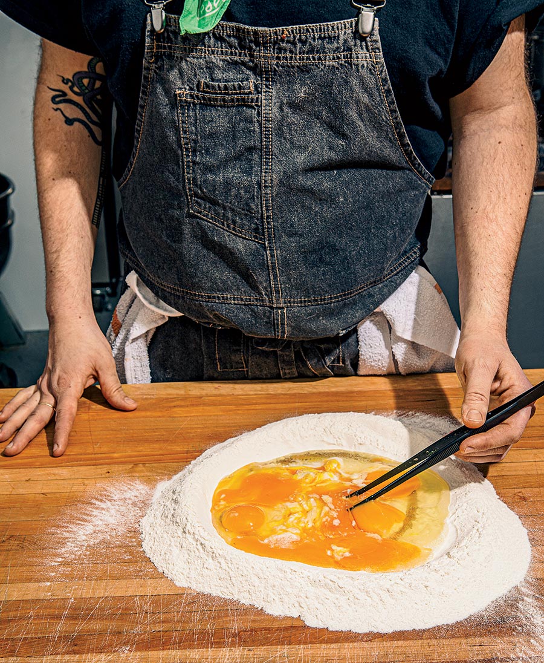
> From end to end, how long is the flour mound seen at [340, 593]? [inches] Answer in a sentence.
The object referred to as the flour mound seen at [340, 593] is roughly 16.1 inches long.
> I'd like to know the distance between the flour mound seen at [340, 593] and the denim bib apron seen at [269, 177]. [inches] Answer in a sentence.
In the real scene, the flour mound seen at [340, 593] and the denim bib apron seen at [269, 177] are separated by 20.2 inches, point to point.
